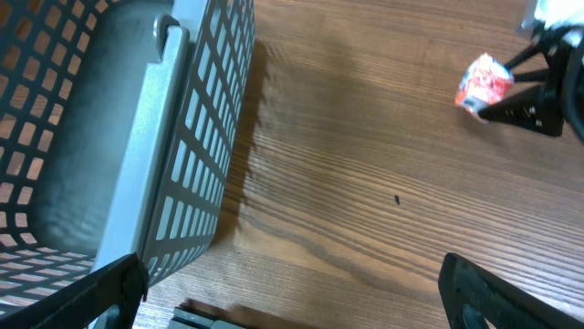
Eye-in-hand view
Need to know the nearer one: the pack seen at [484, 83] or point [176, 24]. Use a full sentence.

Looking at the pack seen at [484, 83] and point [176, 24], the camera sits closer to point [176, 24].

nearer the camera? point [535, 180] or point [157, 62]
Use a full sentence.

Between point [535, 180] and point [157, 62], the one closer to the camera is point [157, 62].

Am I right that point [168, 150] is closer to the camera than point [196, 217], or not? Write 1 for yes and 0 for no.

1

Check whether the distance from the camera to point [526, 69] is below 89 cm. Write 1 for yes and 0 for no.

1

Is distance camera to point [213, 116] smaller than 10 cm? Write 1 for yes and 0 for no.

0

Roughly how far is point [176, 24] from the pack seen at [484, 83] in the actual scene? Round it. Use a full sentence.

The actual distance between point [176, 24] and the pack seen at [484, 83] is close to 36 cm.

